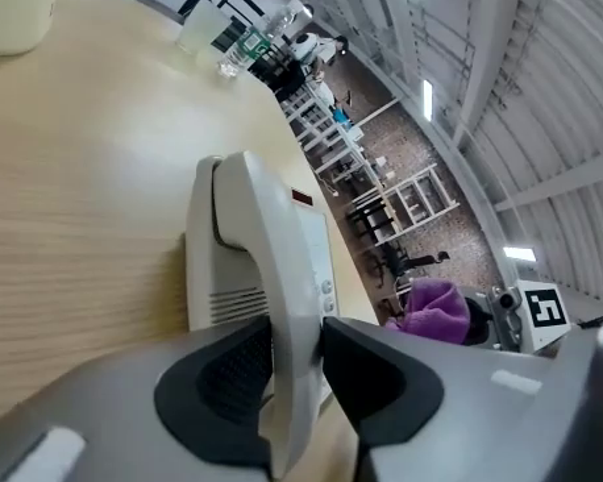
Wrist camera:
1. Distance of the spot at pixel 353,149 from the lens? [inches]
It's roughly 117 inches from the lens.
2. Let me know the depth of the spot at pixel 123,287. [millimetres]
98 millimetres.
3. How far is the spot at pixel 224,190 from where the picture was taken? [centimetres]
11 centimetres or so.
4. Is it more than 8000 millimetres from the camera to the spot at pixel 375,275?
no
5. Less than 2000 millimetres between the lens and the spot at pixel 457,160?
no
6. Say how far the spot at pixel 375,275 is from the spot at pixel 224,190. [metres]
Somewhere around 3.72 metres.
